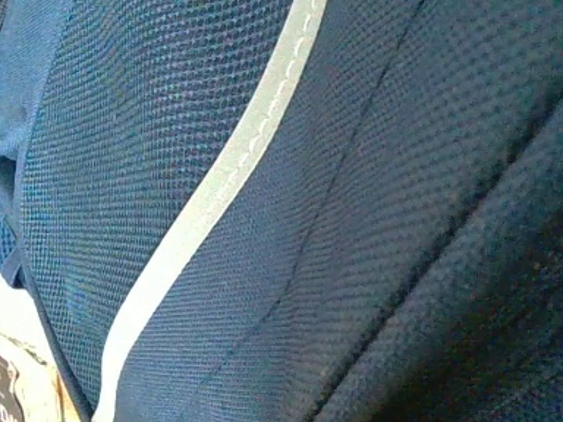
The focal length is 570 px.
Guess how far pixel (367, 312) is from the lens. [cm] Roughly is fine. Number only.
6

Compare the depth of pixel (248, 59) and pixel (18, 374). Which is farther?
pixel (18, 374)

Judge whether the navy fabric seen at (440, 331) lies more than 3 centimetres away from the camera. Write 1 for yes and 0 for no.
1

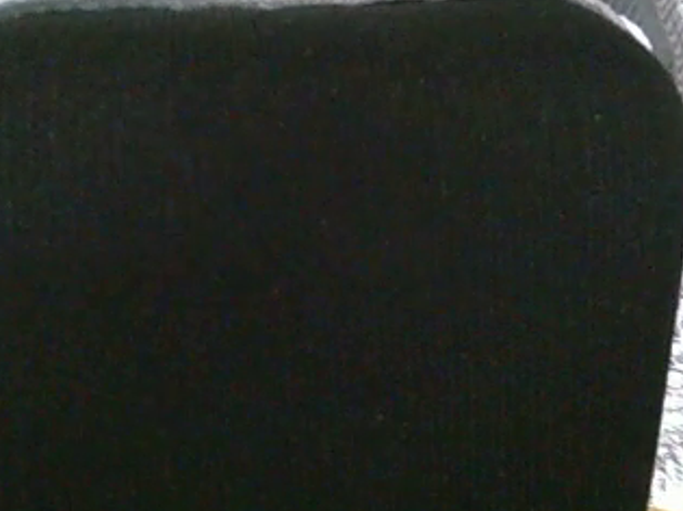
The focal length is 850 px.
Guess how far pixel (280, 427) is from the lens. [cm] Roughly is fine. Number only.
6

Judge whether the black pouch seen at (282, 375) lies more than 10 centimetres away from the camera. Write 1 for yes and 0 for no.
0

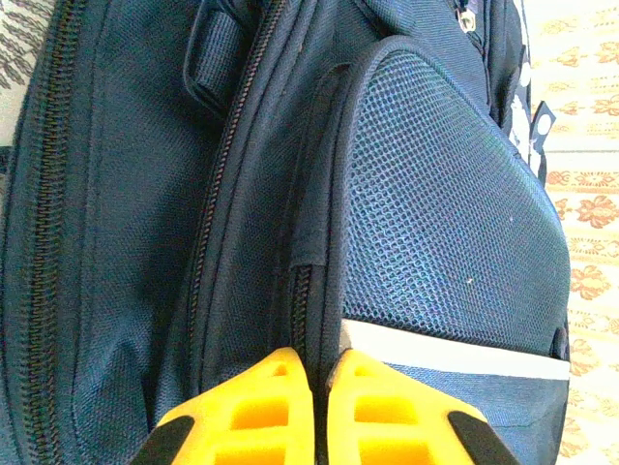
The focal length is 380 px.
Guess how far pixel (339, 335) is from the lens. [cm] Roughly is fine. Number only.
10

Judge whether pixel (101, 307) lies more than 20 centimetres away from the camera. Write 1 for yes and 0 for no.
0

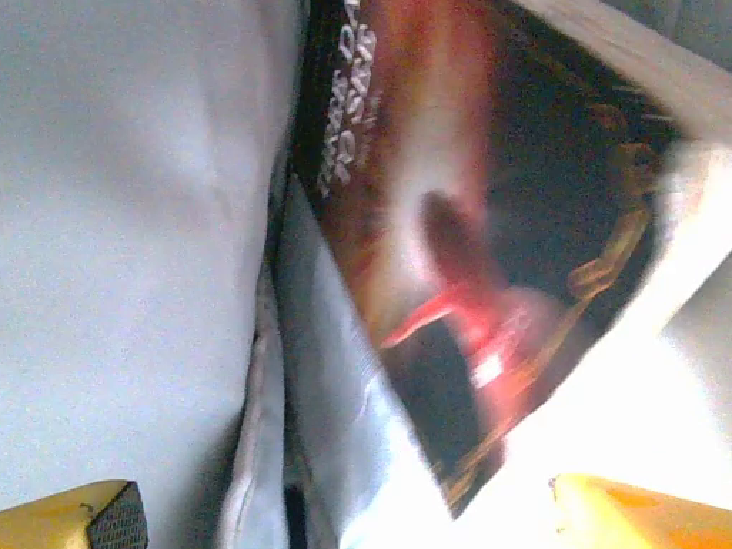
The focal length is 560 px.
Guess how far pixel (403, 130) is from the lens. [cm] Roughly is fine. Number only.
16

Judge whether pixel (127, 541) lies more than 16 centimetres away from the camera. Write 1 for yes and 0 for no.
0

